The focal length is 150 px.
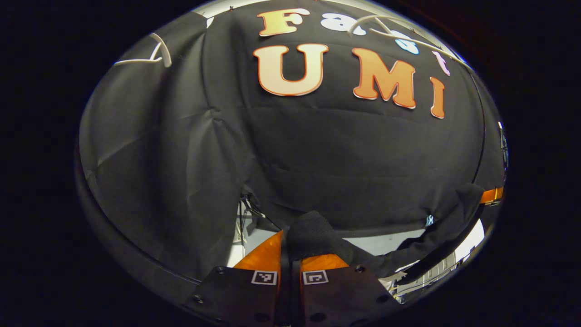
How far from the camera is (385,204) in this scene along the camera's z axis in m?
0.76

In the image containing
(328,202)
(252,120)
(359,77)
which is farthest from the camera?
(328,202)

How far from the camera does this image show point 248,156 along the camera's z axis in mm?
740

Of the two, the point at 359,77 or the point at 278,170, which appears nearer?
the point at 359,77

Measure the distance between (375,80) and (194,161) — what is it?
87.7 cm

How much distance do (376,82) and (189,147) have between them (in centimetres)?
85.8

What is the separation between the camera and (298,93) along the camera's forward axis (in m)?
0.53

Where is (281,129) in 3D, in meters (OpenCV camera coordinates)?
(-0.037, -0.183, 0.621)

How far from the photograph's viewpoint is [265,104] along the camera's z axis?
578mm

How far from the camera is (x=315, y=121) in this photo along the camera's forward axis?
22.81 inches

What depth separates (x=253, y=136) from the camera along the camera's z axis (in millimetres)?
678

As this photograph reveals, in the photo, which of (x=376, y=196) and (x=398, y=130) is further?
(x=376, y=196)

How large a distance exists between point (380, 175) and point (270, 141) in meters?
0.59

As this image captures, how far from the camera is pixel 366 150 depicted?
1.969 feet

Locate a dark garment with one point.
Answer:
(317, 234)

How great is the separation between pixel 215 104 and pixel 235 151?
288 mm

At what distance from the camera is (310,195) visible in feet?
2.59

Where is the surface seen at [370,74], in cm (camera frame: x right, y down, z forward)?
(33.5, -43.1, 41.9)
